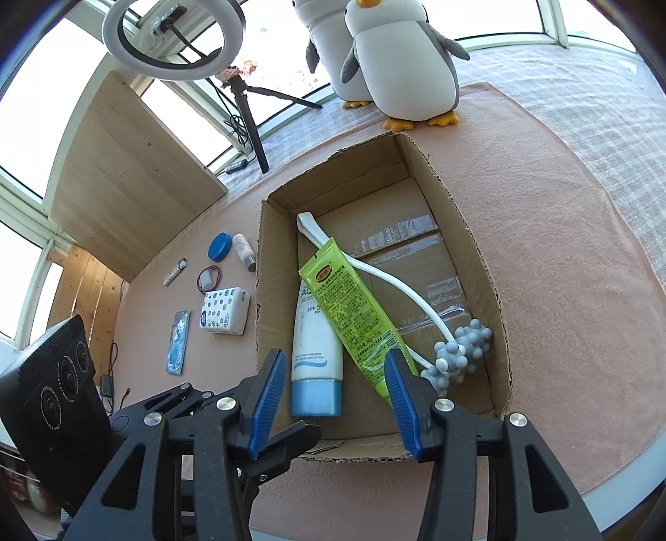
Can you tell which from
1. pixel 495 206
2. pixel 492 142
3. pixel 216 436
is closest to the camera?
pixel 216 436

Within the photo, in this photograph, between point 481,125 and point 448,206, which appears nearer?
point 448,206

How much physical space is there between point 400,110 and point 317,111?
0.853 ft

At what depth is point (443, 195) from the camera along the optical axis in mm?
170

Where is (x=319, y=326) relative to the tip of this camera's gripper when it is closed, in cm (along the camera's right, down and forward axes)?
(-1.3, -0.5, 8.3)

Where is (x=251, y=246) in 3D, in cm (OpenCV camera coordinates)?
(-12.1, -6.3, 35.9)

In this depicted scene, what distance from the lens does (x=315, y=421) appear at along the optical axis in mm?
212

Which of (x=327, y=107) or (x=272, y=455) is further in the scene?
(x=327, y=107)

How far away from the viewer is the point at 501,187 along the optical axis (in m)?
0.20

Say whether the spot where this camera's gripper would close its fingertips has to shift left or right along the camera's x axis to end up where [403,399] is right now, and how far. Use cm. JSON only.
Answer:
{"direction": "right", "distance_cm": 2.4}

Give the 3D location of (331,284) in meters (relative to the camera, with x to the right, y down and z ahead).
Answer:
(-0.002, -0.004, 0.210)

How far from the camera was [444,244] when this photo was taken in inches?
8.39

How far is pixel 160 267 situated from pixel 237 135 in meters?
0.38

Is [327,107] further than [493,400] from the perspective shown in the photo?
Yes

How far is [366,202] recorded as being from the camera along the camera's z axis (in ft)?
0.90

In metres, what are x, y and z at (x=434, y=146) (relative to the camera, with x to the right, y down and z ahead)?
(0.123, -0.176, 0.264)

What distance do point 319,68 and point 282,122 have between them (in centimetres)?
15.6

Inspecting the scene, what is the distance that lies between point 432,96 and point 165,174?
51.4 centimetres

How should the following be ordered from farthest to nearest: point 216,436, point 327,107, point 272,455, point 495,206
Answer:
1. point 327,107
2. point 495,206
3. point 272,455
4. point 216,436

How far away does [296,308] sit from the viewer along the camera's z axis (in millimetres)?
245

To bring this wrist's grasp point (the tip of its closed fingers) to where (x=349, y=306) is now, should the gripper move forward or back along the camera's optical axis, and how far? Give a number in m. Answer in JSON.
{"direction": "forward", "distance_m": 0.070}

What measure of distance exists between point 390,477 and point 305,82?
671 millimetres

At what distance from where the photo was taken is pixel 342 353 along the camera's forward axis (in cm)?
20.6

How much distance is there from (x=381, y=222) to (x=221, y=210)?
0.36 meters

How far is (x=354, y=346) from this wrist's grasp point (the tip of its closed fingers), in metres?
0.06

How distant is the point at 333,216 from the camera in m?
0.29

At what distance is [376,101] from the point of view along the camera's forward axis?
10.86 inches
